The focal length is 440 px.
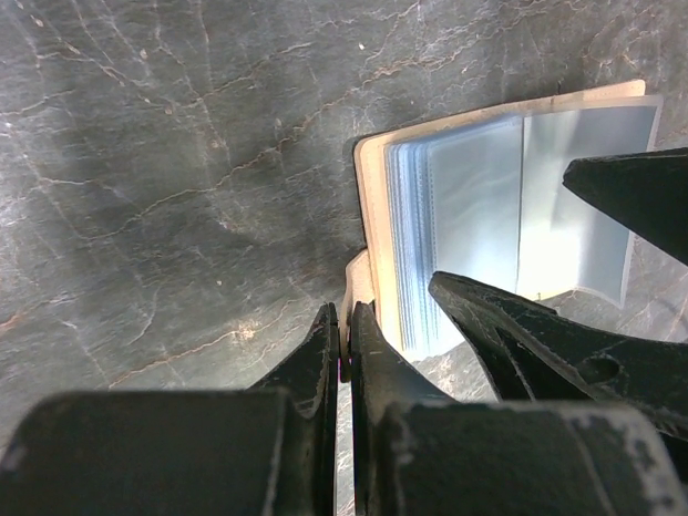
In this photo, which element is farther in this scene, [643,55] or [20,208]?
[643,55]

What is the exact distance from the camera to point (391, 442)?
32 mm

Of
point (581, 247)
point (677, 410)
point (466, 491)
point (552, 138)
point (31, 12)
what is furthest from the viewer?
point (581, 247)

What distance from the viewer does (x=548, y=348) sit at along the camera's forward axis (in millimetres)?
108

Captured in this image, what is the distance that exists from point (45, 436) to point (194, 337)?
0.115 metres

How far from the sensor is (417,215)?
0.173 m

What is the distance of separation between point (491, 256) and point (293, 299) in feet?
0.321

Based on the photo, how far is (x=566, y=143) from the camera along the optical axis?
0.204 m

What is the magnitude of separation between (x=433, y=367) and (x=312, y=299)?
0.085 m

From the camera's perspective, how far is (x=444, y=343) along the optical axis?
0.686ft

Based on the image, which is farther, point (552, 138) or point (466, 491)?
point (552, 138)

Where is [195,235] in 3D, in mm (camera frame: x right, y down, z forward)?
(-46, -7, 135)

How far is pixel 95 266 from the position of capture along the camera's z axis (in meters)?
0.122

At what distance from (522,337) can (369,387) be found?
61mm

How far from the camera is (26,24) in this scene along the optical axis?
10.0 cm

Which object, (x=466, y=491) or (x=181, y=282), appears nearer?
(x=466, y=491)

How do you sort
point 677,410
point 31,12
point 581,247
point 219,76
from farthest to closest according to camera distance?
point 581,247, point 219,76, point 31,12, point 677,410

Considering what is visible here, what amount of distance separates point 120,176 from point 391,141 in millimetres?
92

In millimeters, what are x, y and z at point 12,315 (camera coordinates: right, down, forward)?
(-87, 15, 115)

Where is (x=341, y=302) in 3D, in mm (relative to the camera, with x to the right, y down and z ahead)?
(-1, 18, 172)

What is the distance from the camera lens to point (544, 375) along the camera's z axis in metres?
0.119

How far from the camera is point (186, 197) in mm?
130

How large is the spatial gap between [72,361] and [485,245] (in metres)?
0.164
